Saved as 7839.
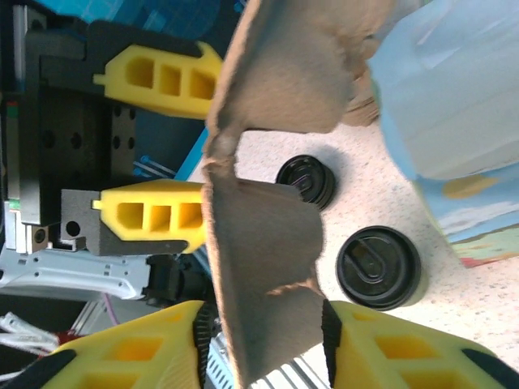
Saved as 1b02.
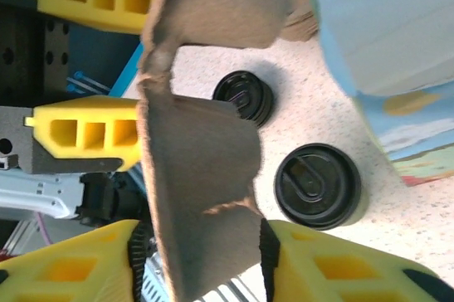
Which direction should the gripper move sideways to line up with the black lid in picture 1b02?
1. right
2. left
1. right
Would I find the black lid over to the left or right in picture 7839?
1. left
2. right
2. right
